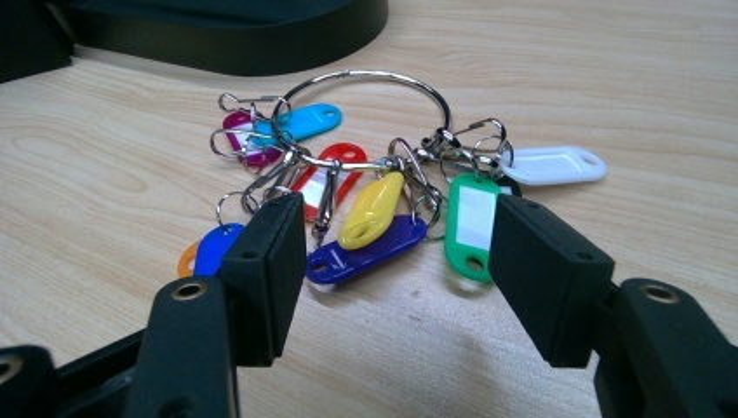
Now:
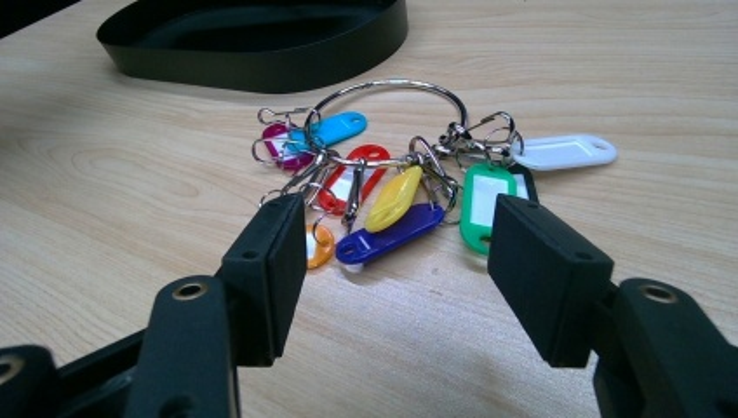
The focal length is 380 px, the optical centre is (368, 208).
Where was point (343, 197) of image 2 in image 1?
[314, 203]
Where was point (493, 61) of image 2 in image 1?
[478, 58]
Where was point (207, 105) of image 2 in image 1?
[161, 83]
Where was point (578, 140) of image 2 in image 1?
[567, 152]
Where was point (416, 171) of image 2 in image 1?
[397, 177]
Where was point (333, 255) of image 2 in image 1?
hidden
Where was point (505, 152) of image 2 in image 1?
[494, 163]
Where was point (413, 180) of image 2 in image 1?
[393, 187]
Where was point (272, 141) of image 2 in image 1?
[235, 134]
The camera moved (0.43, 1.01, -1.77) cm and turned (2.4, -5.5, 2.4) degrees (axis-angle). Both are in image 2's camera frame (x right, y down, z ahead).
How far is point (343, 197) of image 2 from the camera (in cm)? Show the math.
Same point in image 1: (314, 203)
Lens distortion: small
With the camera's turn undone = (314, 203) rotated by (-2.4, 5.5, -2.4) degrees = (351, 220)
Disparity in y = 220 − 197 = 23 px
Pixels from centre = 220 − 208 = 12 px
Depth = (focal length × move down − pixels from centre × move ahead) ÷ disparity = (380 × 1.01 − 12 × (-1.77)) ÷ 23 = (383.8 − (-21.24)) ÷ 23 = 405.04 ÷ 23 = 17.6 cm
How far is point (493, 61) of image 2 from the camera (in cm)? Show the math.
Same point in image 1: (478, 58)
Lens distortion: small
With the camera's turn undone = (478, 58) rotated by (-2.4, 5.5, -2.4) degrees = (510, 66)
Disparity in x = 510 − 493 = 17 px
Pixels from centre = 510 − 368 = 142 px
Depth = (focal length × move right − pixels from centre × move ahead) ÷ disparity = (380 × 0.43 − 142 × (-1.77)) ÷ 17 = (163.4 − (-251.34)) ÷ 17 = 414.74 ÷ 17 = 24.4 cm
